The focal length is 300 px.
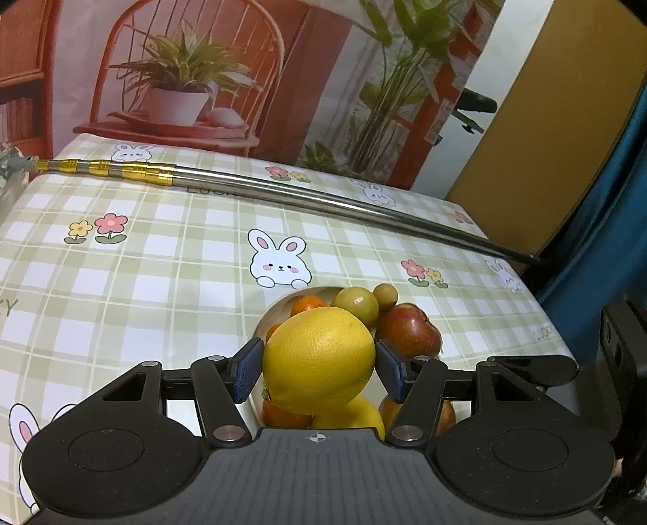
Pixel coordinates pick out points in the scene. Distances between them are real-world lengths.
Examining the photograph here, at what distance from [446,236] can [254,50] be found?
547mm

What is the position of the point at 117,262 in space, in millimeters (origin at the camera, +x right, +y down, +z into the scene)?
(-199, -10, 254)

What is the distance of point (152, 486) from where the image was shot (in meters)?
0.04

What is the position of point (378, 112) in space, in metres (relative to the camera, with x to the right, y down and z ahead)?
(0.157, -0.414, 0.689)

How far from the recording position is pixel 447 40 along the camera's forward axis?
0.55 metres

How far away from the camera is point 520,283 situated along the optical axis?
549 millimetres

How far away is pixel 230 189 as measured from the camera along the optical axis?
0.39 m

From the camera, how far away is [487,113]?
2.884ft

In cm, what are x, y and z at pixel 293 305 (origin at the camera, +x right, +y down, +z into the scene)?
(-2.2, 3.0, 27.2)

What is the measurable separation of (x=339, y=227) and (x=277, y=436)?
392 millimetres

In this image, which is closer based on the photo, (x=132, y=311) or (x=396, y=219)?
(x=132, y=311)

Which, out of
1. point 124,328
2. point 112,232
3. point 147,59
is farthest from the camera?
point 147,59

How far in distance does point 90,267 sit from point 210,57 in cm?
50.6

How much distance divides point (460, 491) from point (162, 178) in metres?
0.42

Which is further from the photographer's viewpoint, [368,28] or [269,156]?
[269,156]

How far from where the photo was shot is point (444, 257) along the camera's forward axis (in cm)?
49.1

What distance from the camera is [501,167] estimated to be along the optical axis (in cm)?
63.7

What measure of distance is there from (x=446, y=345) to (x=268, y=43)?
0.65 meters

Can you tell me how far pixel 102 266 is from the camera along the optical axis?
0.24 m

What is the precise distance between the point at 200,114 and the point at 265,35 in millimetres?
229

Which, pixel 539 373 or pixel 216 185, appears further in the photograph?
pixel 216 185

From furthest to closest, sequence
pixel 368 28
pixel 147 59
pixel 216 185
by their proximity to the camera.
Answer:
pixel 368 28 > pixel 147 59 > pixel 216 185

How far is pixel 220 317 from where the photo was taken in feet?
0.85
